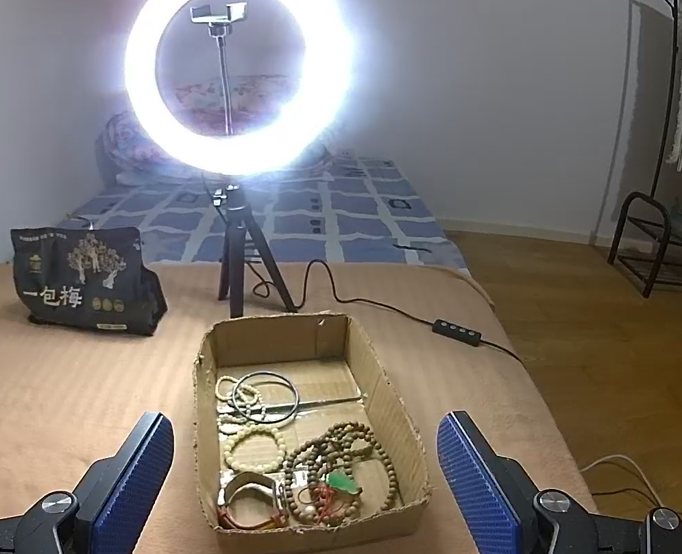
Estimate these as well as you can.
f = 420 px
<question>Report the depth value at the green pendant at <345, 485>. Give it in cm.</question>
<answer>32.9 centimeters.</answer>
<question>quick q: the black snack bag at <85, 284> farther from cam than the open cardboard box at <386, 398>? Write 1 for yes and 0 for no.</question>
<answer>1</answer>
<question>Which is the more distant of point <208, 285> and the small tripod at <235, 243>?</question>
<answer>Point <208, 285>.</answer>
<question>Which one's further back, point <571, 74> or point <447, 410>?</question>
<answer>Point <571, 74>.</answer>
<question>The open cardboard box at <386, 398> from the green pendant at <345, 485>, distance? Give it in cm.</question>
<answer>9.2 centimeters.</answer>
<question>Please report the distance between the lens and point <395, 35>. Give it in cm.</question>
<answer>149.9 centimeters.</answer>
